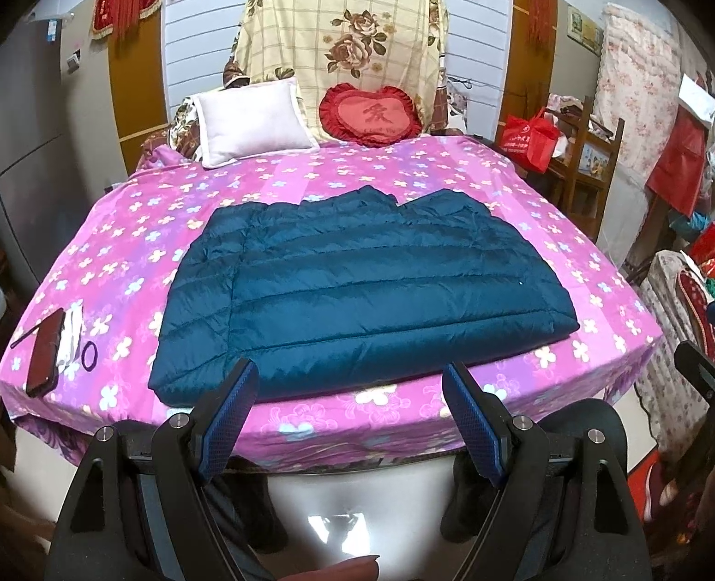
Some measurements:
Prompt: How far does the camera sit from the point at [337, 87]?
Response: Around 103.5 centimeters

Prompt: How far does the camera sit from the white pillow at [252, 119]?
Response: Around 83.2 centimeters

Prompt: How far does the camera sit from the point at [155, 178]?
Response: Around 69.9 centimeters

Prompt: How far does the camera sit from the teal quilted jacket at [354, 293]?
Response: Around 28.8 centimeters

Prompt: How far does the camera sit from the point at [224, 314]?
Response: Around 28.0 centimeters

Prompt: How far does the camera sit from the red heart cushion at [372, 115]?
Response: Around 107.4 centimeters

